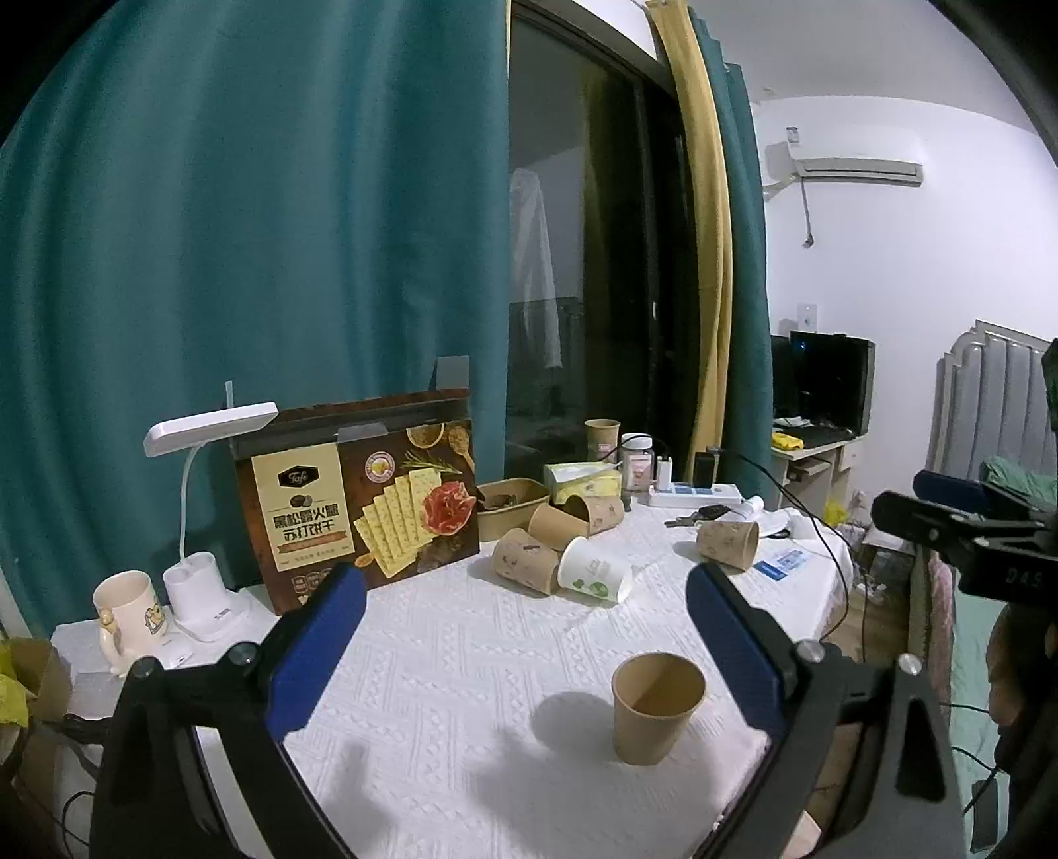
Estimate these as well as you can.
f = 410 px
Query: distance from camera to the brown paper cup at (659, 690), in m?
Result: Roughly 0.288 meters from the viewpoint.
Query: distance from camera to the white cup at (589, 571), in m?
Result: Roughly 0.478 meters from the viewpoint.
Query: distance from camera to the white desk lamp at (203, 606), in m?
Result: Roughly 0.377 meters from the viewpoint.
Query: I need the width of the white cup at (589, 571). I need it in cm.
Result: About 5.6 centimeters, judging by the image.
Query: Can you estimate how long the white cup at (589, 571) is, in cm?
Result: Best guess, 9.4 centimeters.
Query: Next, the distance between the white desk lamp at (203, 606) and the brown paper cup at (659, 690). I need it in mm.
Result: 538 millimeters or so.
